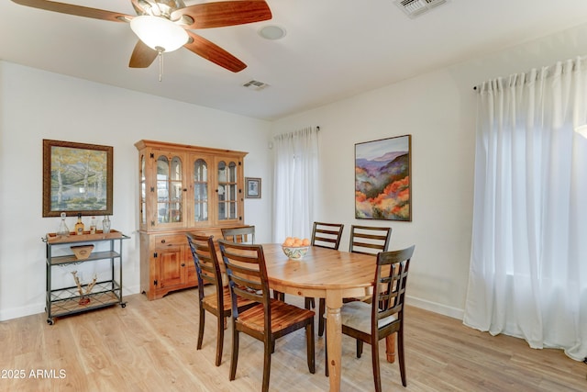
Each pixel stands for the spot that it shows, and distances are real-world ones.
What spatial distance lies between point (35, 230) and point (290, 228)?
10.7 ft

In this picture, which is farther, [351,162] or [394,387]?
[351,162]

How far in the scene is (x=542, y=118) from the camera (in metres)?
2.47

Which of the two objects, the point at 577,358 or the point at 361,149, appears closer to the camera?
the point at 577,358

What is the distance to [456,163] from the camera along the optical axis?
3057mm

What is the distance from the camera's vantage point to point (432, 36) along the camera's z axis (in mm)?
2510

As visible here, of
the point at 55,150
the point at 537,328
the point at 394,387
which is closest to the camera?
the point at 394,387

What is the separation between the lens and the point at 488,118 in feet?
9.05

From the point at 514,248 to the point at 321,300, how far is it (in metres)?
1.83

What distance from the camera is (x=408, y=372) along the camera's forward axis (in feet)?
6.88

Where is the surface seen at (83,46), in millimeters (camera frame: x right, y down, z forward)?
(-1950, -1391, 2684)

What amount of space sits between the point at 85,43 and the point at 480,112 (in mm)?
3769

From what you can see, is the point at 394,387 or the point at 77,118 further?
the point at 77,118

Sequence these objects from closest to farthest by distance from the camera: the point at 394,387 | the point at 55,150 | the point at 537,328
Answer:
the point at 394,387
the point at 537,328
the point at 55,150

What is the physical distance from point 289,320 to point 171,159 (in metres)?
2.74

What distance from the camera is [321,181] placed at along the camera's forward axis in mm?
4406

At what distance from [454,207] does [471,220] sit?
0.72 ft

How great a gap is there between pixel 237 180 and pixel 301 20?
261 centimetres

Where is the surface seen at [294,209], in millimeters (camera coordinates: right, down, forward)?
(22, 224, 4695)

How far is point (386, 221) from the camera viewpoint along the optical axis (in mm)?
3627

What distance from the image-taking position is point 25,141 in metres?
3.12

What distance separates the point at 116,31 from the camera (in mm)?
2434

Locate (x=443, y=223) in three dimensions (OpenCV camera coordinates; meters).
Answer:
(1.64, 0.30, 3.15)
